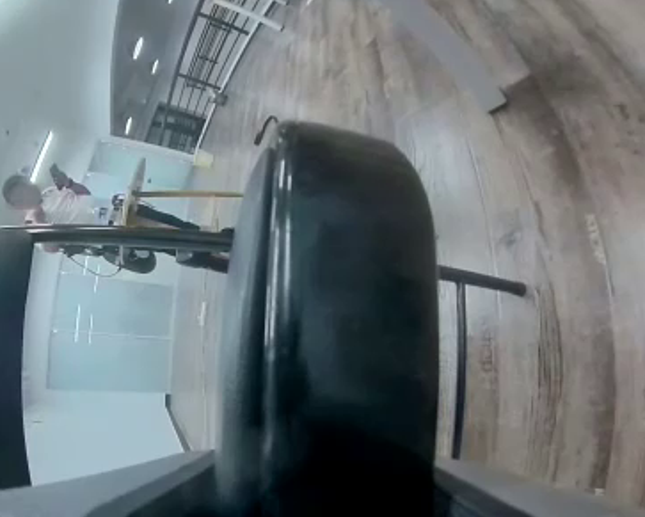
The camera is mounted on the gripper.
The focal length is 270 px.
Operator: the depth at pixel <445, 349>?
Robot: 0.51 meters
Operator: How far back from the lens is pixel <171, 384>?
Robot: 4.20 meters
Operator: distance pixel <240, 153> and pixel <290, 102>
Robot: 0.94 meters
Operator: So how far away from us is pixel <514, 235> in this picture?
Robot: 0.45 meters
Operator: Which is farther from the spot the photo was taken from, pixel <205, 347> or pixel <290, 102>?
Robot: pixel <205, 347>
